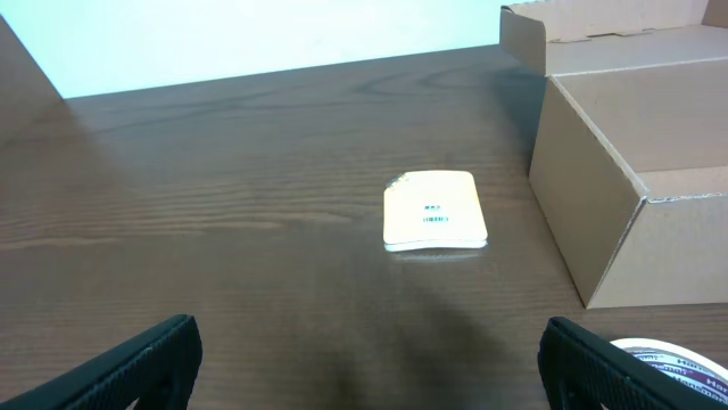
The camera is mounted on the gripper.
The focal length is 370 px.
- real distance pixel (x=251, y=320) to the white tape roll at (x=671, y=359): 10.0 in
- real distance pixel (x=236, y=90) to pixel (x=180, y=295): 14.5 in
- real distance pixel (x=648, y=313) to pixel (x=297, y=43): 21.3 in
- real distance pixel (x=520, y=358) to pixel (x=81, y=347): 12.0 in
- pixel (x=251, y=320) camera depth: 10.4 in
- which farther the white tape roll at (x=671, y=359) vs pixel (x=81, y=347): Pixel (x=81, y=347)
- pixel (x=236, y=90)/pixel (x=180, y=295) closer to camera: Pixel (x=180, y=295)
